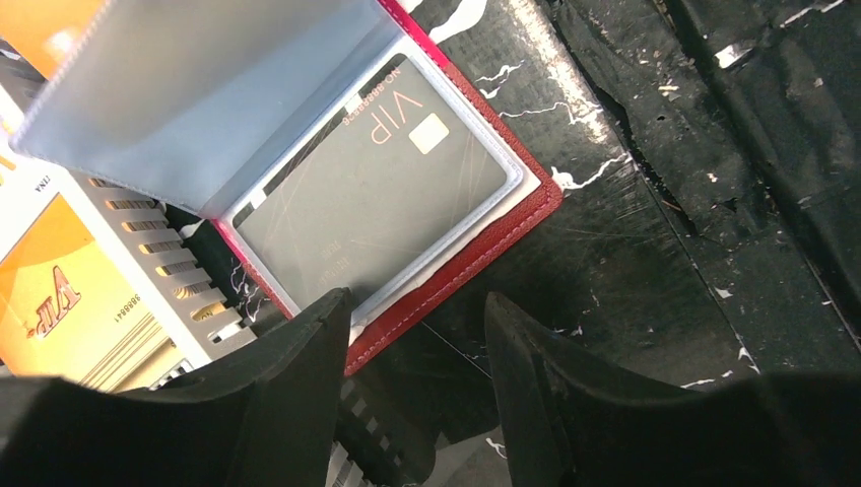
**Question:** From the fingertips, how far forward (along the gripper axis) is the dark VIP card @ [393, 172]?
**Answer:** Approx. 1.1 inches

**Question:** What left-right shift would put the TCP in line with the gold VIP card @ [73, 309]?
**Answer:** Left 5.1 inches

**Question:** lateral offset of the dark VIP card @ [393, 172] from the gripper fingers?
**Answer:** Left 0.3 inches

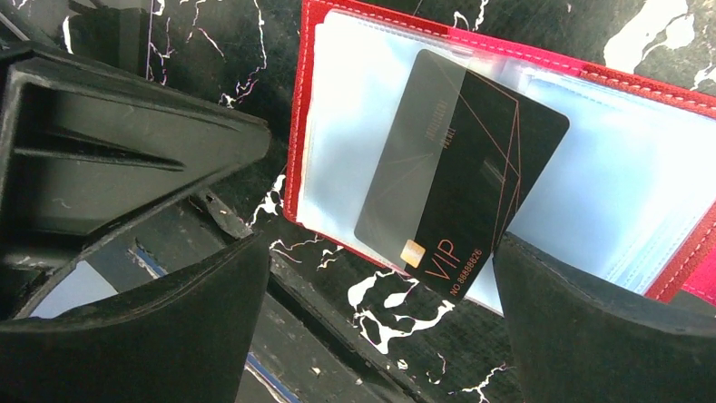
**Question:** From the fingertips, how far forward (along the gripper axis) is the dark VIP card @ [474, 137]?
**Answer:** Approx. 0.7 inches

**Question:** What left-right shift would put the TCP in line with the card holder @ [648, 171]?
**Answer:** Right 3.2 inches

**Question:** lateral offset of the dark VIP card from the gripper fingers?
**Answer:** Right 1.3 inches

